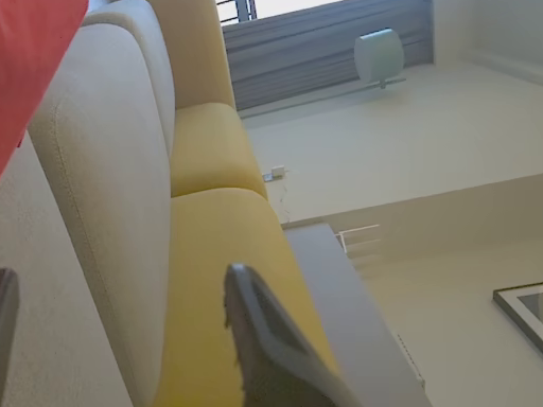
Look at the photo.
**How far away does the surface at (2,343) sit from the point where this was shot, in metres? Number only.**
0.08

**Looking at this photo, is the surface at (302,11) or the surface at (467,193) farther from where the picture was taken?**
surface at (302,11)

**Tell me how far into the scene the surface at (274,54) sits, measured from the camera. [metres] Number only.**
3.89

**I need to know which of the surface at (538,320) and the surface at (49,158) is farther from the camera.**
surface at (538,320)

